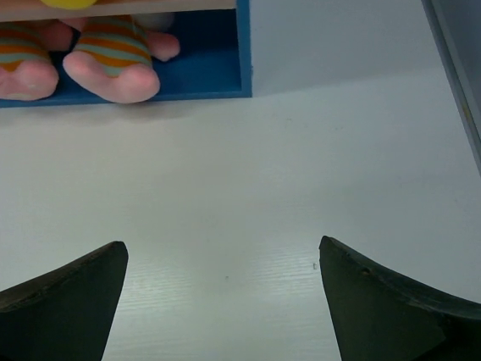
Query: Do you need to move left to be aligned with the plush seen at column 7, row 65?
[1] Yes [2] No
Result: [1]
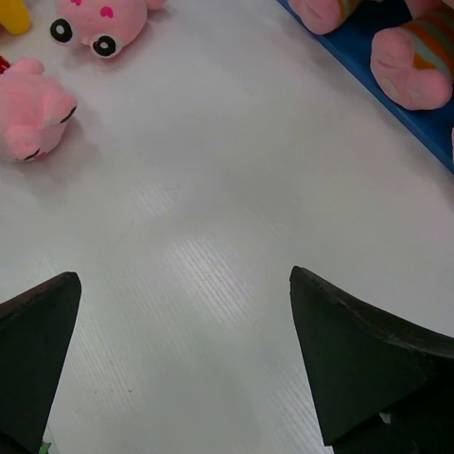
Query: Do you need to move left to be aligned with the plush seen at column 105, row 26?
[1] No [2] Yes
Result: [2]
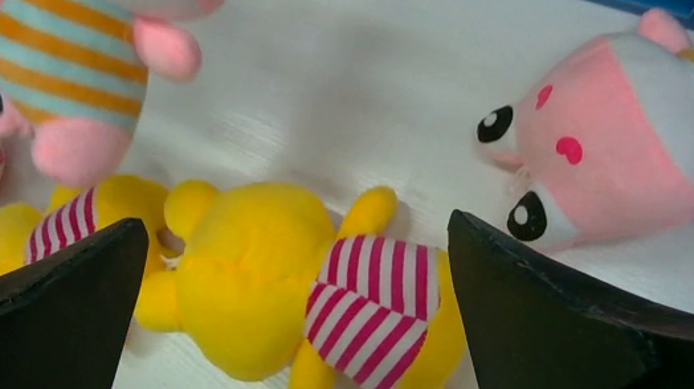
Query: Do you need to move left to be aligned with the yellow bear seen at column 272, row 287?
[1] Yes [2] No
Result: [1]
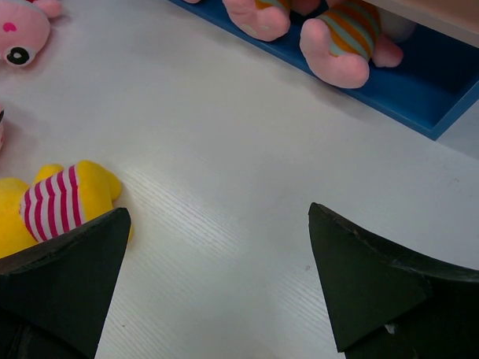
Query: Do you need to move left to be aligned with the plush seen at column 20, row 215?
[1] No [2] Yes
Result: [2]
